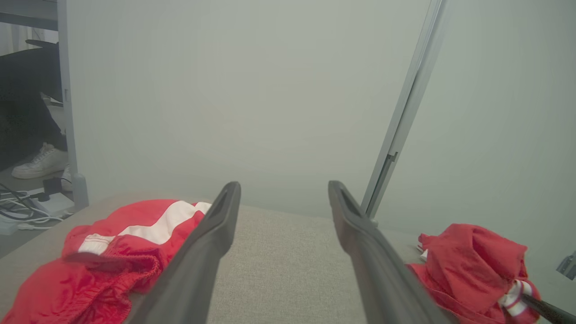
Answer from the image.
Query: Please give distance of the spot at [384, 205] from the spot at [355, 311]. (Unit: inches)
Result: 23.5 inches
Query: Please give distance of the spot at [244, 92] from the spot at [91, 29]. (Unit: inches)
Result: 17.0 inches
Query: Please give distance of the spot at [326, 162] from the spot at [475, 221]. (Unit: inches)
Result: 24.7 inches
